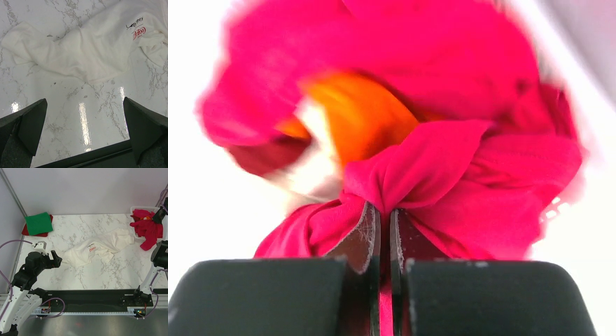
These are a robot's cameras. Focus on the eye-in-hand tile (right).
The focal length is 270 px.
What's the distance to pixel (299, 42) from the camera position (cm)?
20.4 cm, roughly.
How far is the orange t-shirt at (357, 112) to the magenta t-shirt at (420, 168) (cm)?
I'd say 7.7 cm.
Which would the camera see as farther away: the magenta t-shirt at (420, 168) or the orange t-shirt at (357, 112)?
My answer is the orange t-shirt.
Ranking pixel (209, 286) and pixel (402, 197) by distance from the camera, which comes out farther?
Probably pixel (402, 197).
